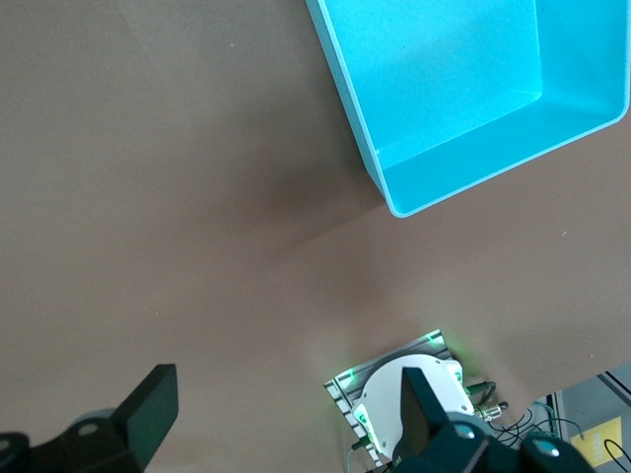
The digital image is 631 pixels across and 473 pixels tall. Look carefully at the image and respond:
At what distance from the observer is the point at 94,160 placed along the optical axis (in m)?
0.382

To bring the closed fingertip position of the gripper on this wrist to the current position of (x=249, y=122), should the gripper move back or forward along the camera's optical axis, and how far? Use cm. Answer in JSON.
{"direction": "forward", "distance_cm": 22.8}

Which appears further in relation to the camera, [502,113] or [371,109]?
[502,113]

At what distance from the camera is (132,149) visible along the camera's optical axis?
0.383 meters

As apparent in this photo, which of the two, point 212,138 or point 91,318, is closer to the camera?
point 212,138

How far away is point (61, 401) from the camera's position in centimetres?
51.2

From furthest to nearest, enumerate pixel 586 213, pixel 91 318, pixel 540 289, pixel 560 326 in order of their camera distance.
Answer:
1. pixel 560 326
2. pixel 540 289
3. pixel 586 213
4. pixel 91 318

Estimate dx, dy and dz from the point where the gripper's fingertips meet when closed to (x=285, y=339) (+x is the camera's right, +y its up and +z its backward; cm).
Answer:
(-3.4, -8.1, -36.7)

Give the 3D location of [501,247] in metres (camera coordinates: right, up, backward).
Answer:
(0.254, -0.013, -0.525)

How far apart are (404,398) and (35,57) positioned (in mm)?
406

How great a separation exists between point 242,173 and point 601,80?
0.363 m

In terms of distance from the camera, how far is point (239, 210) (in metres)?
0.433

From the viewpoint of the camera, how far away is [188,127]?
384mm

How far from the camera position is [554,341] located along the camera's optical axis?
25.11 inches

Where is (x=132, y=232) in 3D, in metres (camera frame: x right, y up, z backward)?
(-0.206, 0.007, -0.422)

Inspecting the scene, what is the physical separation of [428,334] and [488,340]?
0.363ft

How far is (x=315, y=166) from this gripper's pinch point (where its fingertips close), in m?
0.297

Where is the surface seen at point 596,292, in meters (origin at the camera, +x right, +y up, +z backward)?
(0.444, -0.086, -0.601)

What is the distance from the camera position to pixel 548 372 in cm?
67.5

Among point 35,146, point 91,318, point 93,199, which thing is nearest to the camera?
point 35,146

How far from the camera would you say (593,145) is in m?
0.477

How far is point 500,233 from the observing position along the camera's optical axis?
0.514 metres

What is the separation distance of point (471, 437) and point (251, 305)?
0.416 meters

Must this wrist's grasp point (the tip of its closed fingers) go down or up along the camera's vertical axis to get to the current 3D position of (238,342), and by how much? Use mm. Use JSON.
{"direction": "down", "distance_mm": 83}

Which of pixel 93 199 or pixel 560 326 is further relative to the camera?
pixel 560 326

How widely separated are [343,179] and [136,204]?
0.229 m

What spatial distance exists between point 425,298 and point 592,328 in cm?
33.2
